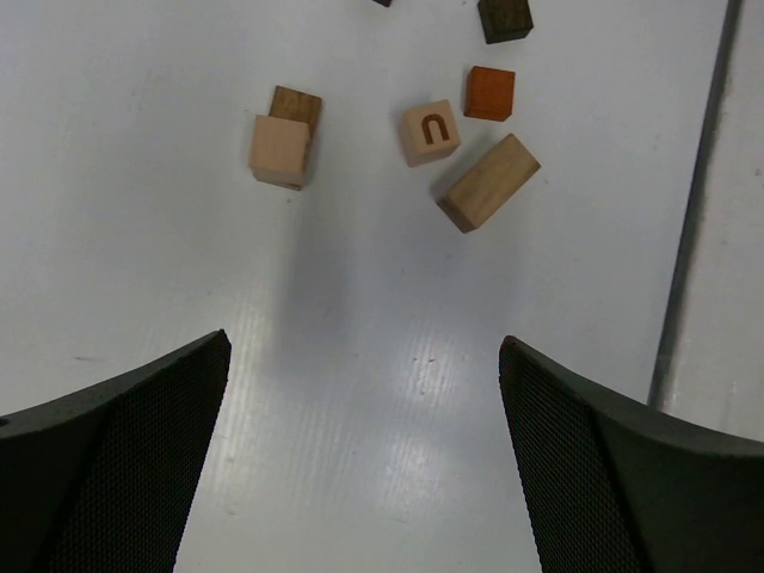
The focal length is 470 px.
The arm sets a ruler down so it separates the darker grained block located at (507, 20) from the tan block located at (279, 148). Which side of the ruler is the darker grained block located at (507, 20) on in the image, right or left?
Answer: Right
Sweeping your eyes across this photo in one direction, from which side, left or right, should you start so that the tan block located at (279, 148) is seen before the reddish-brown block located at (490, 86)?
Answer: Left
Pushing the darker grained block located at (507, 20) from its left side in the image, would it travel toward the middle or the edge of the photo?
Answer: The edge
